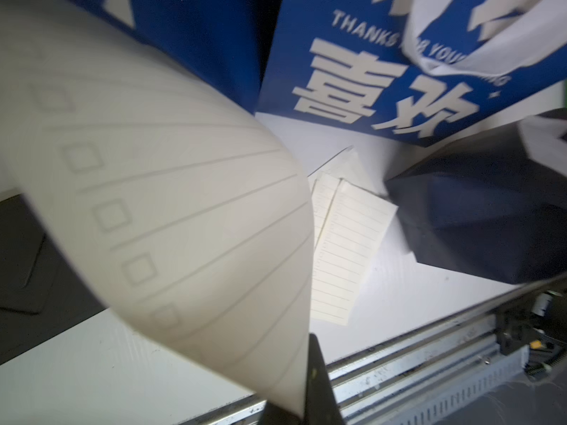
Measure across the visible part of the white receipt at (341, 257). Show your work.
Real size: about 14.0 cm
Edge pixels: (315, 317), (369, 193)
Apparent size = sqrt((369 - 315)^2 + (317 - 193)^2) = 135 px
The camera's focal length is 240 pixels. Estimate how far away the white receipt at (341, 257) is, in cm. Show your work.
Distance = focal length * real size / apparent size = 240 * 14.0 / 135 = 24.9 cm
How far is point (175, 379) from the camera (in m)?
0.21
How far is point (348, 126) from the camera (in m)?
0.24
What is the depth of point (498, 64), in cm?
14.9
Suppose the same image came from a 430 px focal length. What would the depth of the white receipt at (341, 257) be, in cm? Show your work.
Distance = focal length * real size / apparent size = 430 * 14.0 / 135 = 44.6 cm
